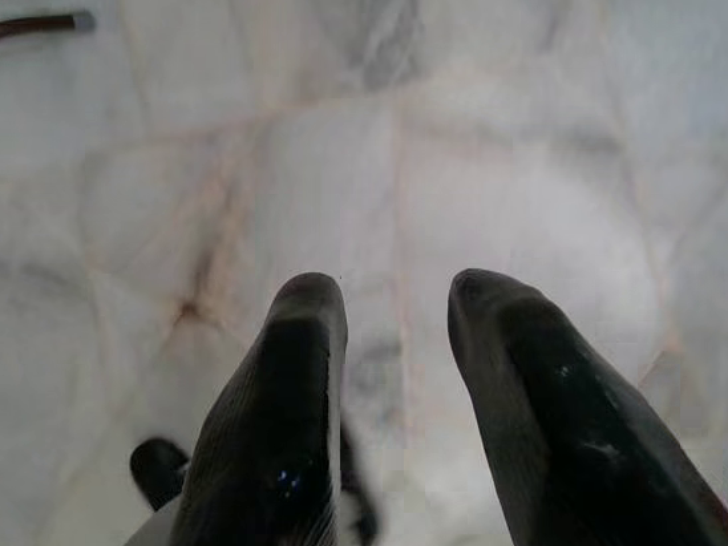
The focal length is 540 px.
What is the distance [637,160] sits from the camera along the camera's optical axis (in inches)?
25.76

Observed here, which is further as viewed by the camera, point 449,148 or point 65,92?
point 65,92

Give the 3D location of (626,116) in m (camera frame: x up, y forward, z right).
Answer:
(0.192, 0.656, 0.320)

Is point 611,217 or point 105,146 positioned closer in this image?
point 611,217

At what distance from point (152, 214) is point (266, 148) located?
0.179 metres

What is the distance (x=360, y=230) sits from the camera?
2.201ft

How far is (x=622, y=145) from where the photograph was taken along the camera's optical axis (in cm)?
65.6

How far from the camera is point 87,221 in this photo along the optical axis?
725mm

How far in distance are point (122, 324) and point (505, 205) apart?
51.7cm

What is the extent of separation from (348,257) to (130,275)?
0.965ft

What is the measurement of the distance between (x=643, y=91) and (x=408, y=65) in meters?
0.288

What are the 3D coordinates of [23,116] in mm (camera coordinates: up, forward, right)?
(244, 795, -530)

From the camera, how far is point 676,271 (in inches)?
25.57

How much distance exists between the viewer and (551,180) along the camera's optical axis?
659mm

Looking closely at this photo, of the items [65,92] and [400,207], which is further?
[65,92]

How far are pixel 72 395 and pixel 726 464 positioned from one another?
0.810 meters

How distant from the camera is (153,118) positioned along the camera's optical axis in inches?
28.35

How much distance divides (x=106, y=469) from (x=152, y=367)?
149 millimetres

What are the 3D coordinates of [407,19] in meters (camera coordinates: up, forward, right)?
(0.325, 0.673, 0.055)

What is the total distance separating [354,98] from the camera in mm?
676

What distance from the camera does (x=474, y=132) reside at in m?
0.666
